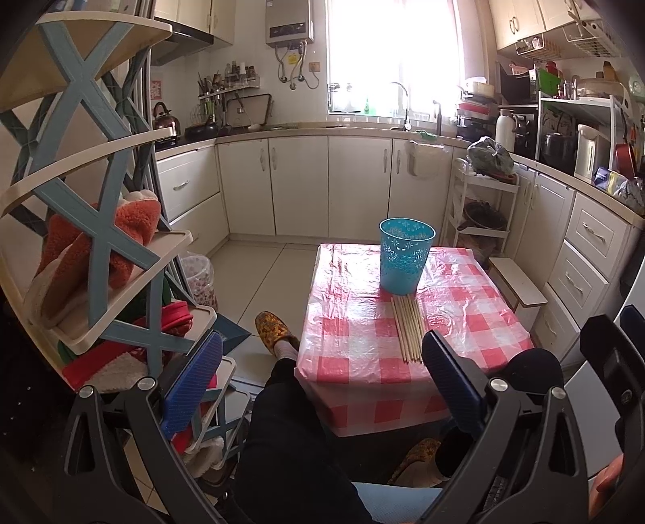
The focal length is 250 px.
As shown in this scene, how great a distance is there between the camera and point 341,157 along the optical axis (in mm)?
1358

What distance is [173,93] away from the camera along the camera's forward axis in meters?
1.40

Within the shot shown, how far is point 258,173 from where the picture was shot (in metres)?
1.49

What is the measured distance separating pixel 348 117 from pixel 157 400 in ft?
6.62

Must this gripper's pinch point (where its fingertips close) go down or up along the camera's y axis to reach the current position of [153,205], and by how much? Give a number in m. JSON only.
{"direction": "up", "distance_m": 0.113}

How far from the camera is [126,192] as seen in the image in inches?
12.79

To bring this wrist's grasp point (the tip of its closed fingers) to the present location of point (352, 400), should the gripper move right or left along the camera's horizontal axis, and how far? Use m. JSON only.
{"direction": "right", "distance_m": 0.057}

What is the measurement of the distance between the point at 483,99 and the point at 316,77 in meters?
1.26

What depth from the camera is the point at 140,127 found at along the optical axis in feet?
0.86

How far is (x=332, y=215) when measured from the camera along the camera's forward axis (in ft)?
5.11

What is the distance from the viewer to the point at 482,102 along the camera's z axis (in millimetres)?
1185

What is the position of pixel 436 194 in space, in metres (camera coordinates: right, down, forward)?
(0.702, -0.408, 1.350)

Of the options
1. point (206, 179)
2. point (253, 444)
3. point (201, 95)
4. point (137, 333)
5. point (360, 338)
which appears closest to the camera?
point (137, 333)

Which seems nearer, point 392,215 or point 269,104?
point 392,215

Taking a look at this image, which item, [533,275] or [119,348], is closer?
[119,348]

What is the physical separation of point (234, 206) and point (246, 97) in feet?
3.12

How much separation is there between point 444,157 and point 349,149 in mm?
540

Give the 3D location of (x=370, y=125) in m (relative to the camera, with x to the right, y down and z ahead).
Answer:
(0.374, -1.028, 1.649)

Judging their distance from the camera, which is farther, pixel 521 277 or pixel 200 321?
pixel 521 277

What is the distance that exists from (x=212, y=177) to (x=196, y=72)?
3.589ft

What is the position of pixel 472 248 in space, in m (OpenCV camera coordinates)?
(0.853, -0.073, 1.212)

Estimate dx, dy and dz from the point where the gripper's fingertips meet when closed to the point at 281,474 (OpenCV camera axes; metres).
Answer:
(-0.055, 0.260, 0.117)

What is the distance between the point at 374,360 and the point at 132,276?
0.41 m

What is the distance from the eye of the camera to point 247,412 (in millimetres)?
583

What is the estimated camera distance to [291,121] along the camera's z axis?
1744mm

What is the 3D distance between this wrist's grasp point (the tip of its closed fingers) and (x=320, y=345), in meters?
0.35

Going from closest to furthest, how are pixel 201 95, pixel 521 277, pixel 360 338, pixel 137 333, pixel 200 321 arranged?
pixel 137 333 < pixel 200 321 < pixel 360 338 < pixel 521 277 < pixel 201 95
